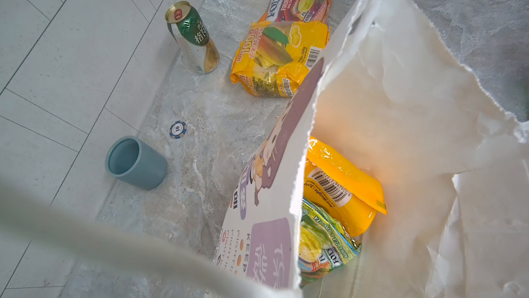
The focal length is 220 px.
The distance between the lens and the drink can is 433mm.
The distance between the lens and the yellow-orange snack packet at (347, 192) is 256mm.
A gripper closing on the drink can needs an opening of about 64mm.
